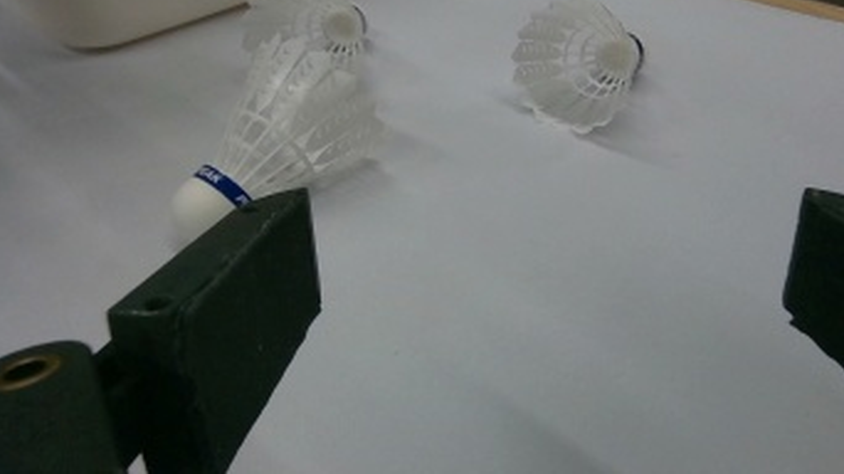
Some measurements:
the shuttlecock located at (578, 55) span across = 6 cm
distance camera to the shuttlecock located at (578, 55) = 26 cm
